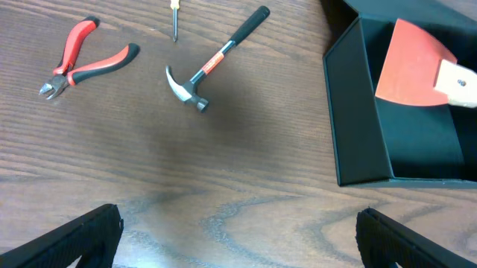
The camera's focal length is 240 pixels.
What distance along the pointing axis separates the jaws from the pliers at pixel (67, 77)? Tell me briefly.
The pliers at pixel (67, 77): 18.4cm.

Lateral offset direction of the hammer at pixel (184, 91) relative to the TCP: left or right? Tell me briefly.
Left, judging by the image.

Vertically, in the tool's frame, how far is it from the tool tip's line to the pliers at pixel (67, 77)? Answer in a sentence.
Offset is 1.4cm up.

To aim at the scraper at pixel (425, 80), must I shift up or down in what my camera sees? Answer in a sentence.
Move up in the image.

I need the approach-axis distance from the fingertips to the hammer at pixel (184, 91). Tell me briefly.
Approximately 19.5cm.

Is the gripper going to be short of the screwdriver at pixel (174, 21) even after moving 36cm in the direction it points?
No

Moving forward 40cm along where it's aimed, does the hand stay short of the scraper at pixel (425, 80)?
No

